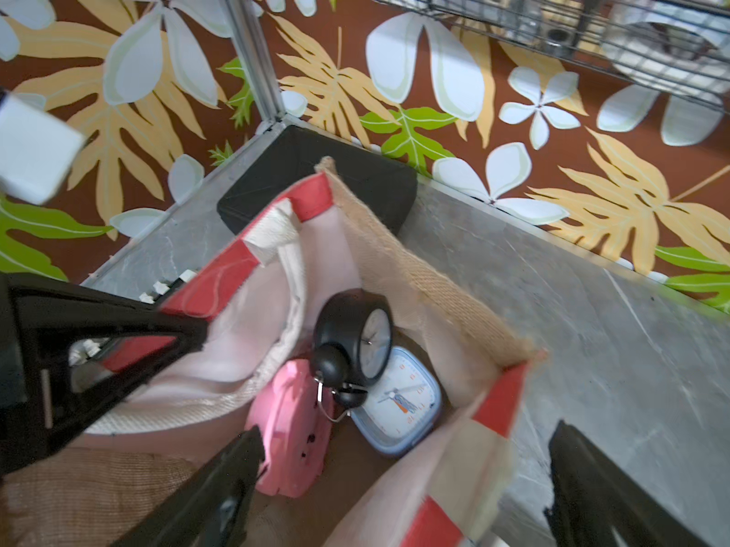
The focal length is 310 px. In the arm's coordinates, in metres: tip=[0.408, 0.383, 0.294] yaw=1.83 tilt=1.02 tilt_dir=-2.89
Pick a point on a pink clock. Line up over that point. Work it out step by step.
Pink clock: pixel (291, 427)
Spot straight below the gripper: (395, 469)
Offset right in the image ≈ -0.086 m
Offset up in the image ≈ 0.024 m
Image right, in the arm's axes = (cos(yaw), sin(yaw)) = (cos(1.83), sin(1.83)) = (-0.256, 0.967)
Image up, in the arm's axes = (-sin(yaw), cos(yaw)) = (-0.967, -0.256)
Move = offset right × image right + offset up × image up = -0.086 × (-0.256, 0.967) + 0.024 × (-0.967, -0.256) = (-0.001, -0.089) m
Goal = tip + move = (0.408, 0.383) + (-0.001, -0.089) = (0.407, 0.294) m
Distance to move = √((-0.001)² + (-0.089)²) = 0.089 m
Lined up before the move (within 0.02 m)? 0.089 ≥ 0.02, so no
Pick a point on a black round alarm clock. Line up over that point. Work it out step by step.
Black round alarm clock: pixel (357, 337)
Spot straight below the gripper: (395, 469)
Offset right in the image ≈ -0.038 m
Offset up in the image ≈ 0.092 m
Image right, in the arm's axes = (cos(yaw), sin(yaw)) = (cos(1.83), sin(1.83)) = (-0.256, 0.967)
Image up, in the arm's axes = (-sin(yaw), cos(yaw)) = (-0.967, -0.256)
Move = offset right × image right + offset up × image up = -0.038 × (-0.256, 0.967) + 0.092 × (-0.967, -0.256) = (-0.079, -0.060) m
Goal = tip + move = (0.408, 0.383) + (-0.079, -0.060) = (0.329, 0.323) m
Distance to move = √((-0.079)² + (-0.060)²) = 0.099 m
Lined up before the move (within 0.02 m)? 0.099 ≥ 0.02, so no
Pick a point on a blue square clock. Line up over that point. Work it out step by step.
Blue square clock: pixel (400, 403)
Spot straight below the gripper: (395, 469)
Offset right in the image ≈ 0.004 m
Offset up in the image ≈ 0.057 m
Image right, in the arm's axes = (cos(yaw), sin(yaw)) = (cos(1.83), sin(1.83)) = (-0.256, 0.967)
Image up, in the arm's axes = (-sin(yaw), cos(yaw)) = (-0.967, -0.256)
Move = offset right × image right + offset up × image up = 0.004 × (-0.256, 0.967) + 0.057 × (-0.967, -0.256) = (-0.056, -0.011) m
Goal = tip + move = (0.408, 0.383) + (-0.056, -0.011) = (0.352, 0.372) m
Distance to move = √((-0.056)² + (-0.011)²) = 0.057 m
Lined up before the move (within 0.02 m)? 0.057 ≥ 0.02, so no
